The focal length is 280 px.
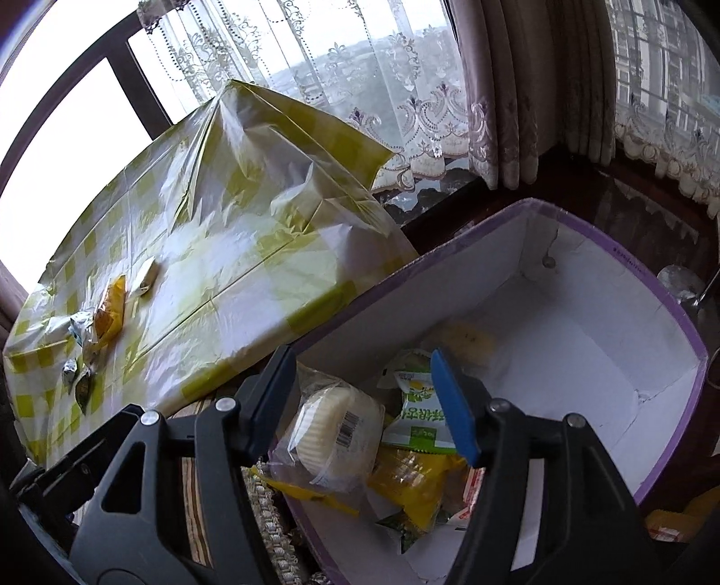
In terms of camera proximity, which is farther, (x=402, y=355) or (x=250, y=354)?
(x=402, y=355)

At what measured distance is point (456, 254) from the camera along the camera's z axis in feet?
0.738

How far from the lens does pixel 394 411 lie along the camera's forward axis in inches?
9.17

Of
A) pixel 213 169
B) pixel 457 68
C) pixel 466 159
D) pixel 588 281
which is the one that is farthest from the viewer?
pixel 466 159

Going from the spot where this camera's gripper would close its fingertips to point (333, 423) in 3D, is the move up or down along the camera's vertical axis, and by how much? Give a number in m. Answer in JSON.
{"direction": "down", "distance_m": 0.055}

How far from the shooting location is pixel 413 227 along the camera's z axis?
40.01 inches

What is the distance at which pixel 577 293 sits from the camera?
0.226 m

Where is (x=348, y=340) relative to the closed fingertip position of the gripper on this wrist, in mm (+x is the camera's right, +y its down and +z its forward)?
(-15, 14, 100)

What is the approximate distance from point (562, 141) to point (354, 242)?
1455 mm

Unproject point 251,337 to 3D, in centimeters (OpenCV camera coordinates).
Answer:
(-8.2, 4.1, 18.7)

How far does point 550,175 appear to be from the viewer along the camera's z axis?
1.047m

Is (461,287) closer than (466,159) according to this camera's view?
Yes

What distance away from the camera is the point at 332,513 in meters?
0.142

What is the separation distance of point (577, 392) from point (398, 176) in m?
0.916

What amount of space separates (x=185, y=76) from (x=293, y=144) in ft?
2.021

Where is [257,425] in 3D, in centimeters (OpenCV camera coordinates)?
(-3.2, 4.3, 7.0)

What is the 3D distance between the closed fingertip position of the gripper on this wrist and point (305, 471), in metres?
0.099

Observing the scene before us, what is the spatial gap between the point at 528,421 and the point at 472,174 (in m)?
1.146

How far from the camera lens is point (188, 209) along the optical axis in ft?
1.140

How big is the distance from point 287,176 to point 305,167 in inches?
0.85

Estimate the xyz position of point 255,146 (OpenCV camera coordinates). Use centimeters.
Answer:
(-11.6, -14.4, 25.5)

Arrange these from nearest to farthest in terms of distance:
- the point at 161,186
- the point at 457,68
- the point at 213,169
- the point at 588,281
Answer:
the point at 588,281
the point at 213,169
the point at 161,186
the point at 457,68

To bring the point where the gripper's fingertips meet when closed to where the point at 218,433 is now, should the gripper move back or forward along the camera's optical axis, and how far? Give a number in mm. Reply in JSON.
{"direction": "back", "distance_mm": 69}

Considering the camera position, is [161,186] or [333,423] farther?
[161,186]

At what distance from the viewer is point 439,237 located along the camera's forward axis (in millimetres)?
1049

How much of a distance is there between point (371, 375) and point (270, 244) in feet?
0.544

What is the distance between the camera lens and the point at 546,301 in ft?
0.876
